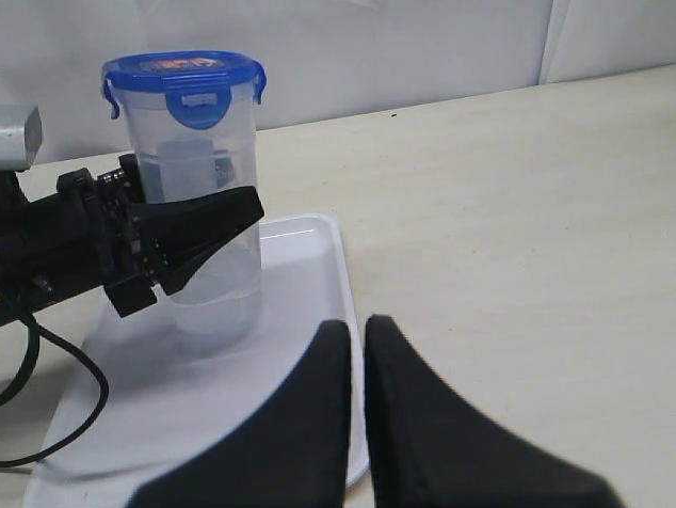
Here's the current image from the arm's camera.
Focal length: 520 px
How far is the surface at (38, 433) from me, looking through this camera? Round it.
13 inches
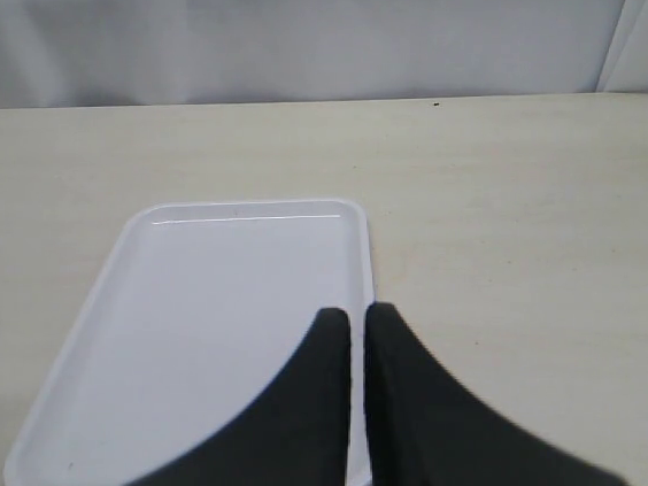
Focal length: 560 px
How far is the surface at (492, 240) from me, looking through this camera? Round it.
17 inches
